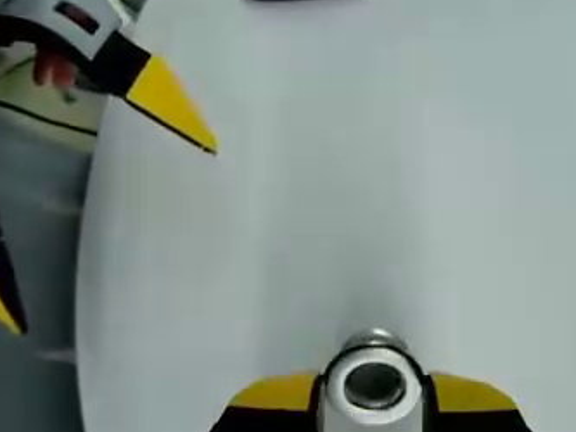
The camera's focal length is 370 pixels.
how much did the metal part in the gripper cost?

can't tell from the photo

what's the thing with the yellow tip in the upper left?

looks like another gripper's finger

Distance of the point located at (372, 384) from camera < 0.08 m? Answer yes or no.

no

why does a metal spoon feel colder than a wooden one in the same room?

metal conducts heat away from your hand faster than wood does.

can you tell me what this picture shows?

a gripper with yellow and black fingers holds a shiny metal ring-shaped part over a pale surface, with another yellow-tipped gripper at the upper left.

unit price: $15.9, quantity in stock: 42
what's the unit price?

$15.9

